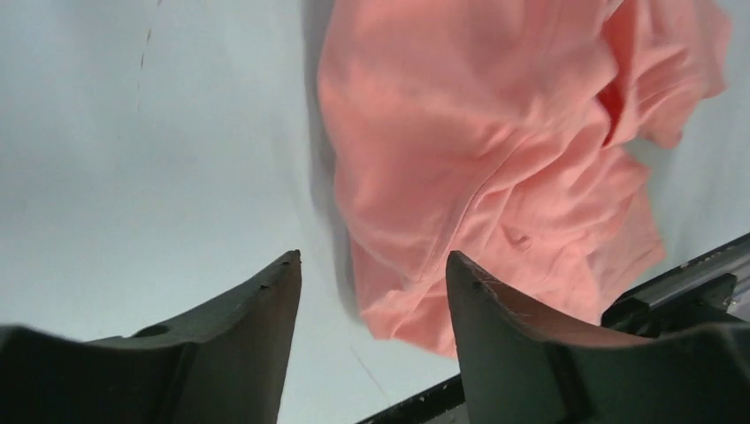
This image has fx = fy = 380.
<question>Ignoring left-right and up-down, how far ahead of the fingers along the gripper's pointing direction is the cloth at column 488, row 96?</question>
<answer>3.1 inches</answer>
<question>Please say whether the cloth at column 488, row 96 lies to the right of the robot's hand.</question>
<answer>yes</answer>
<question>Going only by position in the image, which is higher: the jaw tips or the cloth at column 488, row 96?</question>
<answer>the cloth at column 488, row 96</answer>
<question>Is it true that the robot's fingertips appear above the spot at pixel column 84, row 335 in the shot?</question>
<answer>yes</answer>
